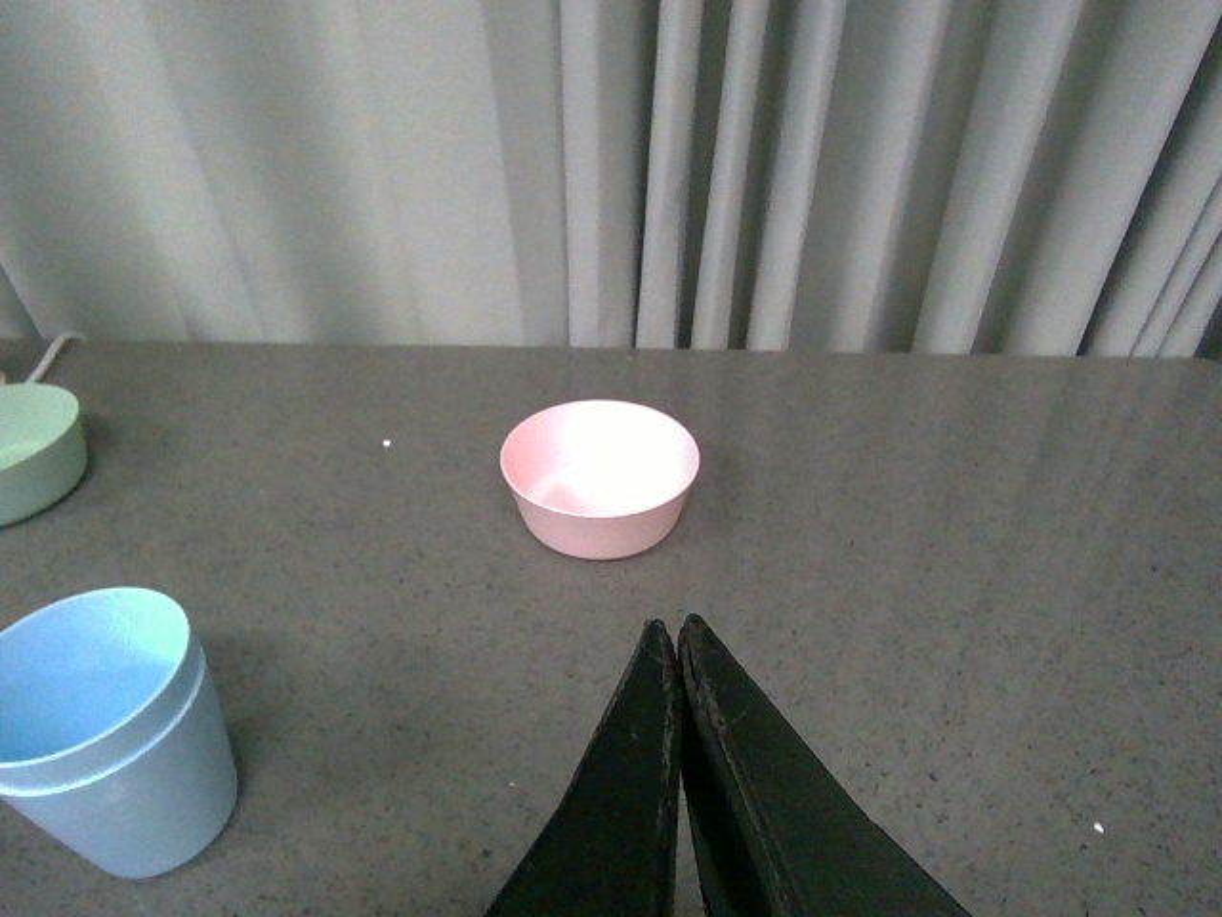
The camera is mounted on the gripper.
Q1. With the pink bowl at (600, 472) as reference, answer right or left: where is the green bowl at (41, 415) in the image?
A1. left

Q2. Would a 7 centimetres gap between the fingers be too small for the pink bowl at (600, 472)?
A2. Yes.

